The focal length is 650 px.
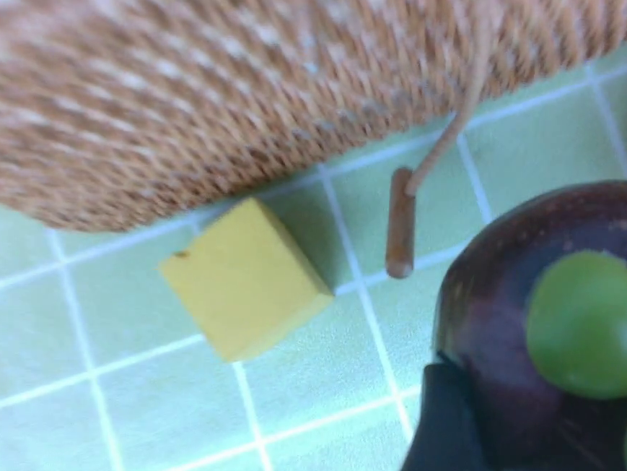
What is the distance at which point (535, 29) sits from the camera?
0.518 ft

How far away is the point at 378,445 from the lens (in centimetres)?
20.6

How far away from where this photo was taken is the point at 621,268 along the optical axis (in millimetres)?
87

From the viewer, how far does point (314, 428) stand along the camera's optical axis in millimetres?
210

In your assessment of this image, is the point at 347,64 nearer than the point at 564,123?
Yes

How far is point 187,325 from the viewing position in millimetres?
221

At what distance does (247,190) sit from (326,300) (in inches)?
1.93

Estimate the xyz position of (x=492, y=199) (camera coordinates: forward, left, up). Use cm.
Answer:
(21.4, -6.0, 1.2)

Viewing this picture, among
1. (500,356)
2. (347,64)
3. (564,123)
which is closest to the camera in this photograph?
(500,356)

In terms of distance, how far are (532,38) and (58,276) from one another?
168mm

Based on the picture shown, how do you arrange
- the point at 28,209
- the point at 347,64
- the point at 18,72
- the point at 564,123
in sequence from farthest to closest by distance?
the point at 564,123 → the point at 28,209 → the point at 347,64 → the point at 18,72

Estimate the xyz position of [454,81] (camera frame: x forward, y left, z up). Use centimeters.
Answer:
(17.4, -3.8, 4.1)

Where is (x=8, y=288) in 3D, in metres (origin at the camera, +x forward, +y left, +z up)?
(0.231, 0.102, -0.018)

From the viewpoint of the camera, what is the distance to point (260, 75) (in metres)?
0.14

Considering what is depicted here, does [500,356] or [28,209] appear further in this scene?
[28,209]

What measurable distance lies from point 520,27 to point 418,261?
0.282 ft

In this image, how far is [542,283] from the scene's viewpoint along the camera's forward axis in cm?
9.1

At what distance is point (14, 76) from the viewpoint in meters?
0.12

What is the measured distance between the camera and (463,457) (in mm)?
84

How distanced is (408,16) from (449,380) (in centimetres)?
7.4

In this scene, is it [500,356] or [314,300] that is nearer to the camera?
[500,356]

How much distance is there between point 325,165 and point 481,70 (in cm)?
7.4

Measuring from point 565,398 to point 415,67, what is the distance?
95mm
